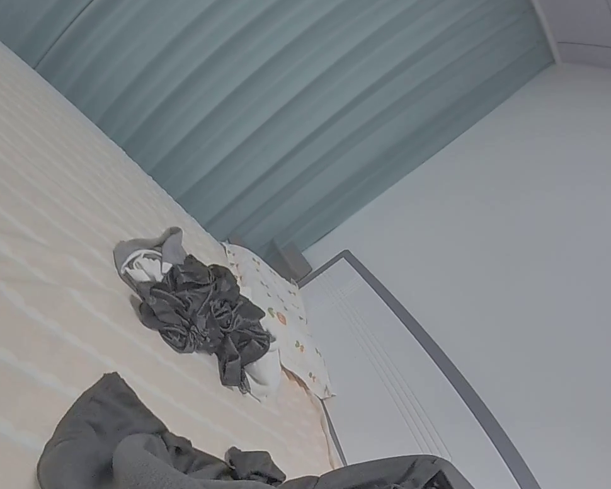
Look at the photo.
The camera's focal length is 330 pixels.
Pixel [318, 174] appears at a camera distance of 1.90m.
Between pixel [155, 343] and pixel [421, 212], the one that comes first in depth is pixel [155, 343].
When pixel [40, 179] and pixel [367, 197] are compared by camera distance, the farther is pixel [367, 197].
